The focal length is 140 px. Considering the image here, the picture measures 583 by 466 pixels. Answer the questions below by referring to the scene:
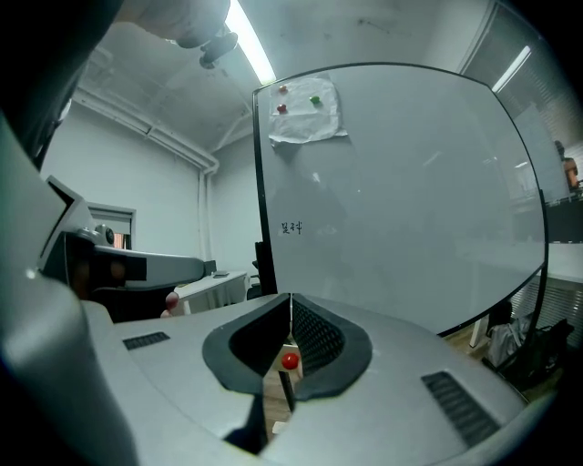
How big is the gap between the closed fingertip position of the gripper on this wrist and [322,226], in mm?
211

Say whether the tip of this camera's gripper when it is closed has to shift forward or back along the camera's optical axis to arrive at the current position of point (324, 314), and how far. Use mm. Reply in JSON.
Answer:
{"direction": "back", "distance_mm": 32}

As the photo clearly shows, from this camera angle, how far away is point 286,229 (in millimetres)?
316

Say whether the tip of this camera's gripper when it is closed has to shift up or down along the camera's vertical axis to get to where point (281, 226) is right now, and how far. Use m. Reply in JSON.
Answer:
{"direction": "up", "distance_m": 0.063}

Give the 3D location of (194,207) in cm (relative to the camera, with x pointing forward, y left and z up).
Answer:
(221.9, 177.8, 43.5)

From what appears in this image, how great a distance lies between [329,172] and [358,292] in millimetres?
276

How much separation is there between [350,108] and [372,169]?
0.19 meters

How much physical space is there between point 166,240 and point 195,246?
0.55 m

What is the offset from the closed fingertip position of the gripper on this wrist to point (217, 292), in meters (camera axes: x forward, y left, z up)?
(2.215, 1.401, -1.141)

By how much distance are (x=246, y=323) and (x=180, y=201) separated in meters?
2.69

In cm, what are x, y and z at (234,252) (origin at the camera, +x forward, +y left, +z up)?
(240.7, 103.3, -40.7)

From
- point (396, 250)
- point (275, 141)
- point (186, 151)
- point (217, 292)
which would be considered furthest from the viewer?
point (217, 292)

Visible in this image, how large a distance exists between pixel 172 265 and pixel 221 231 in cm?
266.6

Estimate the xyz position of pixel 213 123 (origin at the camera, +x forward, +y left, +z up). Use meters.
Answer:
(2.034, 1.481, 2.067)

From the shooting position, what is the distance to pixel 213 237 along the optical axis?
2.50 m

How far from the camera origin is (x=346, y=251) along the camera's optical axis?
278 millimetres

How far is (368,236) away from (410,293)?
0.17 meters

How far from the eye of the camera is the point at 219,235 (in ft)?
8.14

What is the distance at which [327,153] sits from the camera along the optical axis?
0.29 metres

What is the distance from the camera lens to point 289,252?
0.31 m

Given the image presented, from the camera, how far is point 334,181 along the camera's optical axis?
28.8 cm

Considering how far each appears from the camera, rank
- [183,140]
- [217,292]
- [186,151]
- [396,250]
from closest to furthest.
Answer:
[396,250] → [183,140] → [186,151] → [217,292]

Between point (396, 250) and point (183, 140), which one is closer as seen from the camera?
point (396, 250)

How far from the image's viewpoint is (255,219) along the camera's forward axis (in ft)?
7.63

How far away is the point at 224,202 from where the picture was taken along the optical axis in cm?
247.9

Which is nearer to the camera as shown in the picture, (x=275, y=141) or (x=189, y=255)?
(x=275, y=141)

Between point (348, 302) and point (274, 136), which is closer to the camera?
point (348, 302)
